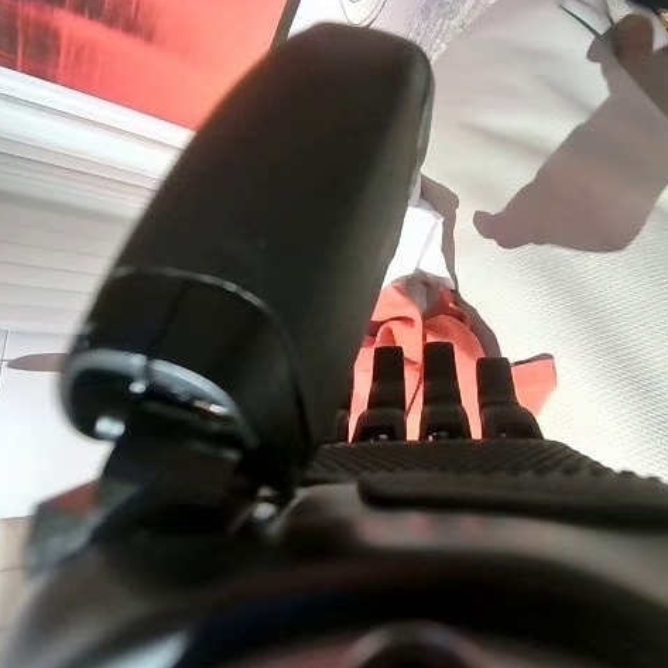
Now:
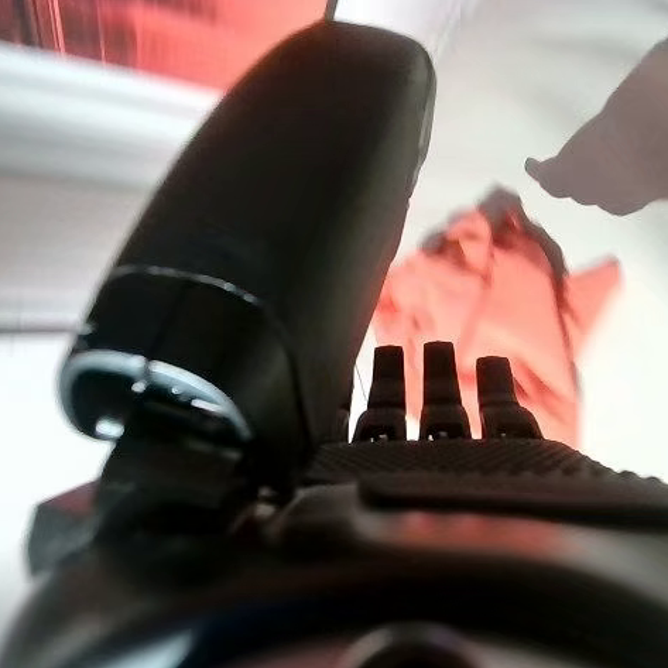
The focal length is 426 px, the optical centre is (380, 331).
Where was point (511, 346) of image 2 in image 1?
hidden
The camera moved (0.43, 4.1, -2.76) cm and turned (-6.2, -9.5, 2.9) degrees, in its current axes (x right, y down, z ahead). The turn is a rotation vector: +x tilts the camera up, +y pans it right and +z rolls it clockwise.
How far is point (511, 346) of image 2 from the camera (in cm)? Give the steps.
In image 1: hidden, so can't triangulate
Estimated depth ≈ 34.1 cm
